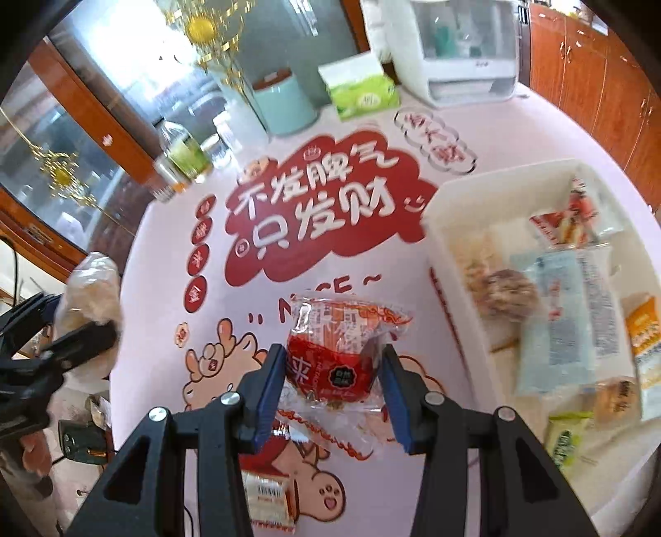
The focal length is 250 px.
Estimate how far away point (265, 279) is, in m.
0.322
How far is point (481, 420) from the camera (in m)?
0.066
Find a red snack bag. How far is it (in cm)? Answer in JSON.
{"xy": [336, 342], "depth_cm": 10.2}
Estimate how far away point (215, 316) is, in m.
0.324
